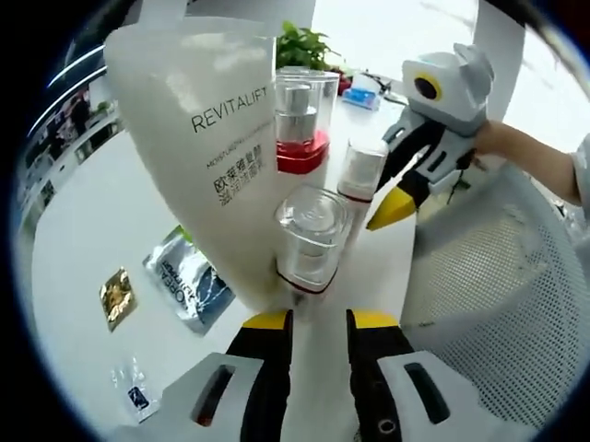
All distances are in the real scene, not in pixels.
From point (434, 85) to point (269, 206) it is 152mm.
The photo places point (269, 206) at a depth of 74mm.
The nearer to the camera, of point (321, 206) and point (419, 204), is point (321, 206).
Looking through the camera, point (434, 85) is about 99mm away.
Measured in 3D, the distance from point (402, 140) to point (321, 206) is 142mm.
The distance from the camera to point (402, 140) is 162mm.
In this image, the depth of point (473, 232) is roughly 160mm.
